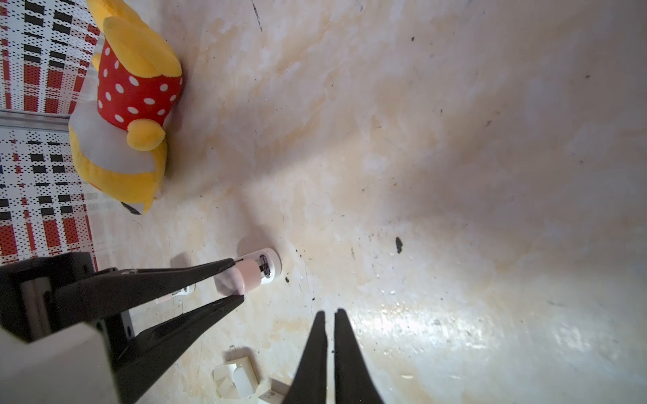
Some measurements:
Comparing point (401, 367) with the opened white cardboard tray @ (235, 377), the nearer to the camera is point (401, 367).
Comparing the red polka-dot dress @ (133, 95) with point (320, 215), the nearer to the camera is point (320, 215).
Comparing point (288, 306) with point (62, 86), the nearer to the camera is point (288, 306).
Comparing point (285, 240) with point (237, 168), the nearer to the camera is point (285, 240).
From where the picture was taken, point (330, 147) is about 15.5cm away.
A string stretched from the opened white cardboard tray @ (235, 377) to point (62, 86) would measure 79.4cm.
